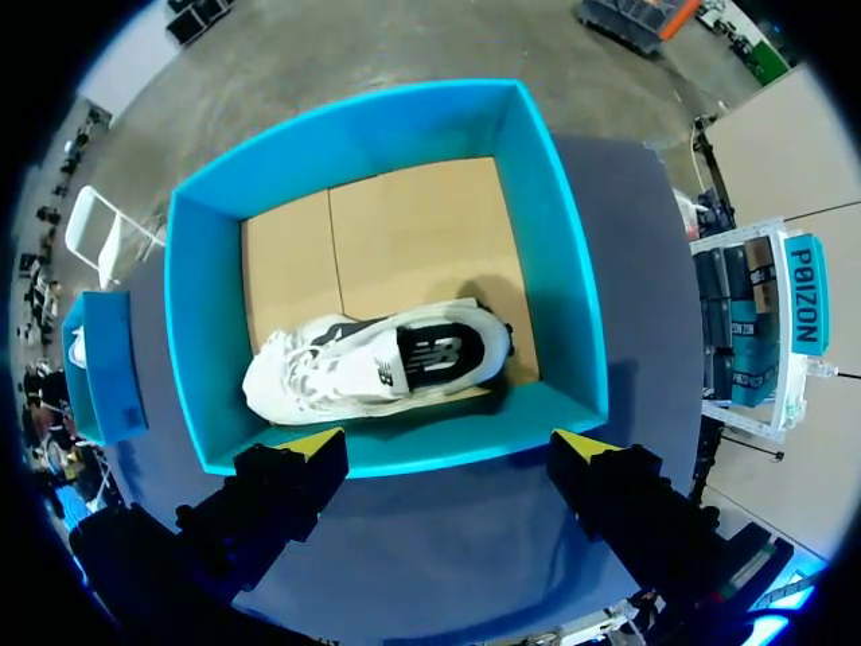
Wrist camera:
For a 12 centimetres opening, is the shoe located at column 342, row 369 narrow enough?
yes
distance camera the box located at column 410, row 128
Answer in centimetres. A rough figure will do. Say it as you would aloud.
twenty-three centimetres
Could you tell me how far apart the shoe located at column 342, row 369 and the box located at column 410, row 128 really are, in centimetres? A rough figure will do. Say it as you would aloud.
twenty-four centimetres
